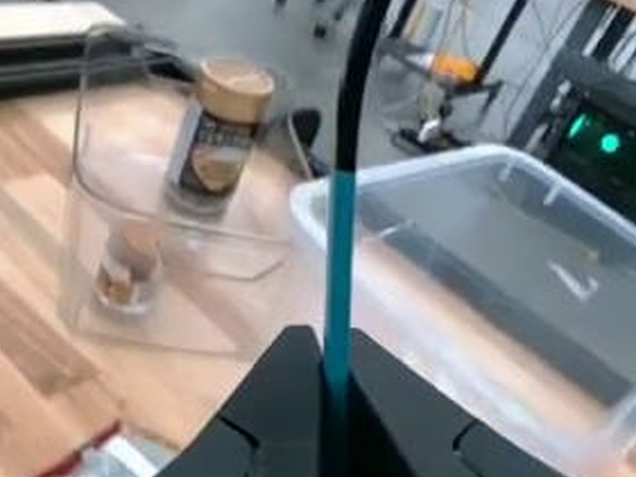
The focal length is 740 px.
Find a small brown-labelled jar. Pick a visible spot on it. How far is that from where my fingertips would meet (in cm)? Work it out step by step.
Where the fingertips would meet: at (326, 358), depth ≈ 10.9 cm
Small brown-labelled jar: at (236, 84), depth ≈ 54.7 cm
Forward = object depth − fingertip depth = 54.7 − 10.9 = 43.8 cm
Right of the fingertips ≈ -2.4 cm
Down from the fingertips ≈ -12.8 cm
Total distance = √(forward² + right² + down²) = √(43.8² + (-2.4)² + (-12.8)²) = 45.7 cm
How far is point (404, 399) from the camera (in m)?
0.08
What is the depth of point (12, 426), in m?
0.38
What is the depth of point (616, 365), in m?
0.49
